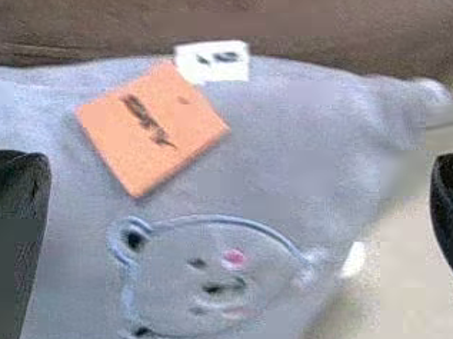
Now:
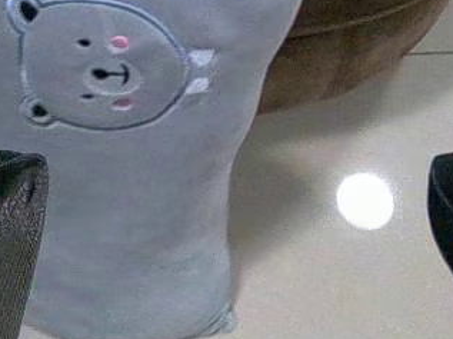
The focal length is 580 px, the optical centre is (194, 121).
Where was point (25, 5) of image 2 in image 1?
[131, 235]
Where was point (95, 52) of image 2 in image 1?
[208, 270]
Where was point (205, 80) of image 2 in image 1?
[310, 272]
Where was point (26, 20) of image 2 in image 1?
[133, 250]
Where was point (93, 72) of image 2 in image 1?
[206, 289]
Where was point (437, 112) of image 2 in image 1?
hidden
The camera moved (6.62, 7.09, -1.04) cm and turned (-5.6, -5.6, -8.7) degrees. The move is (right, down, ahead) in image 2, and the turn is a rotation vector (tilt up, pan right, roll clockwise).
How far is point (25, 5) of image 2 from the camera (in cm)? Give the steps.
Same point in image 1: (131, 235)
Lens distortion: small
With the camera's turn undone = (131, 235) rotated by (5.6, 5.6, 8.7) degrees = (176, 170)
Shift in y = 170 - 5 = 165 px
Pixels from centre = 170 - 121 = 49 px
Depth = (focal length · move down - pixels from centre · move ahead) / shift = (580 · 7.09 - 49 · (-1.04)) / 165 = (4112.2 - (-50.96)) / 165 = 4163.16 / 165 = 25.2 cm
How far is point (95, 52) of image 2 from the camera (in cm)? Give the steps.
Same point in image 1: (208, 270)
Lens distortion: small
With the camera's turn undone = (208, 270) rotated by (5.6, 5.6, 8.7) degrees = (246, 216)
Shift in y = 216 - 52 = 164 px
Pixels from centre = 216 - 121 = 95 px
Depth = (focal length · move down - pixels from centre · move ahead) / shift = (580 · 7.09 - 95 · (-1.04)) / 164 = (4112.2 - (-98.8)) / 164 = 4211 / 164 = 25.7 cm
